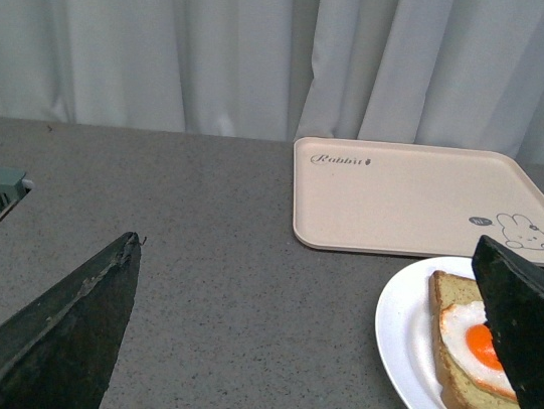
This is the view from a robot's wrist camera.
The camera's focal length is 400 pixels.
How far is the plate seen at column 397, row 329 laterally from where the fingertips are? Reply in plain English. For the plate seen at column 397, row 329: 11.5 centimeters to the right.
tcp to the plate seen at column 397, row 329 along the approach axis, how far
Tell me briefly. Estimated 17.3 centimeters.
Measure how far the plate seen at column 397, row 329 sits above or below the gripper's centerline in the wrist view. Answer in a sentence. Nudge it 24.4 centimeters down.
